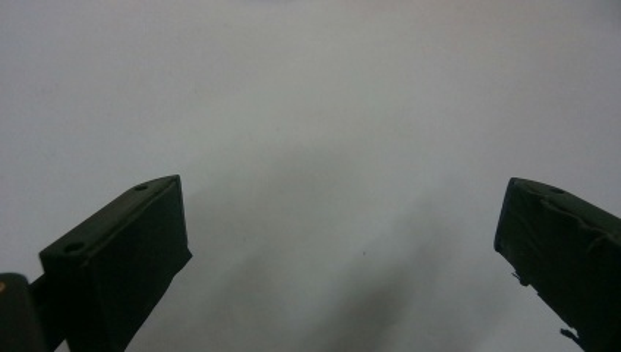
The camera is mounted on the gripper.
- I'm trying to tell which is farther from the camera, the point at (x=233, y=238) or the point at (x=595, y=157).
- The more distant is the point at (x=595, y=157).
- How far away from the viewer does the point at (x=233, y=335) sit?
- The camera is 10.8 cm from the point at (x=233, y=335).
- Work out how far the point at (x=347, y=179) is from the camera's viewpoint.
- The point at (x=347, y=179) sits about 14.4 cm away.
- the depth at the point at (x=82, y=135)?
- Roughly 14.0 cm.
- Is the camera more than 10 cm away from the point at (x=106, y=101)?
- yes
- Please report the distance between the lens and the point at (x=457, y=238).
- About 13.6 cm.
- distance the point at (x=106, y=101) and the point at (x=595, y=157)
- Straight line: 25.2 cm.
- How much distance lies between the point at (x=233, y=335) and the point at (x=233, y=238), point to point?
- About 3.5 cm apart.
